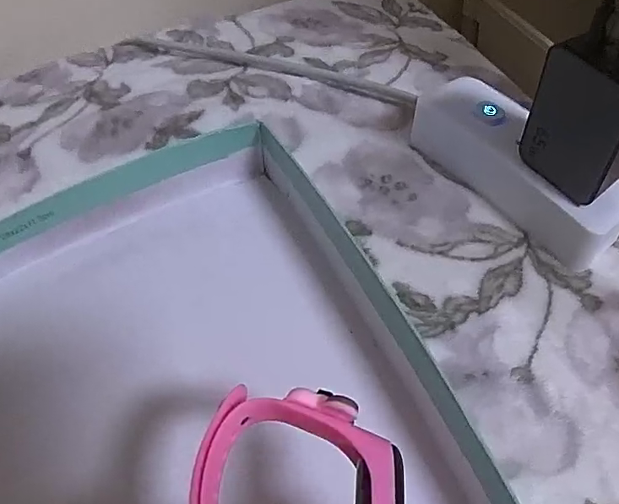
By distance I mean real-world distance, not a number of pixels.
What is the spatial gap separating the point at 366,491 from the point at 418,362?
0.225 feet

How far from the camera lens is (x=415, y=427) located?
0.560ft

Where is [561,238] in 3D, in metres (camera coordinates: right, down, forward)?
(0.115, -0.012, 0.222)

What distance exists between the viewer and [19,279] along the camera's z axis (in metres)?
0.218

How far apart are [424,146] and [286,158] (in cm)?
8.5

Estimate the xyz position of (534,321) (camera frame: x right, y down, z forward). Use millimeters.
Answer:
(95, 25, 205)

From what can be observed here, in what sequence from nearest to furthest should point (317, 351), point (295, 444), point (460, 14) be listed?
point (295, 444), point (317, 351), point (460, 14)

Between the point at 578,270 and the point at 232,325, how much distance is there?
6.29 inches

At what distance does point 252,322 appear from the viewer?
0.657ft

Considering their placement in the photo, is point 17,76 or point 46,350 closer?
point 46,350

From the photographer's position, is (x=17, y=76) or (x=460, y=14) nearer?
(x=17, y=76)

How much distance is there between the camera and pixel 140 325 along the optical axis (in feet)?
0.655

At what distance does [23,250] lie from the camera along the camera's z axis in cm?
21.7

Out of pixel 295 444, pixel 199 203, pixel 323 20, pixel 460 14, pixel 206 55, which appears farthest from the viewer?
pixel 460 14

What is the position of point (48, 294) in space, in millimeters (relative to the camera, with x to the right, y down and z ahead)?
(-115, 13, 211)

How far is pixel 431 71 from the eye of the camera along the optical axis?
1.093 feet

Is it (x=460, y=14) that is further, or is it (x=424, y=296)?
(x=460, y=14)

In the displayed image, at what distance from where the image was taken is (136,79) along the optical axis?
32.7cm

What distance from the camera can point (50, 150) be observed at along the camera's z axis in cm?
28.3

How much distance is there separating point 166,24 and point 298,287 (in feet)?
0.978

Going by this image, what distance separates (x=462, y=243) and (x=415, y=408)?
0.289 feet

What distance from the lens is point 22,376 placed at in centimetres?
18.5

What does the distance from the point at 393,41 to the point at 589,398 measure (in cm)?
28.0
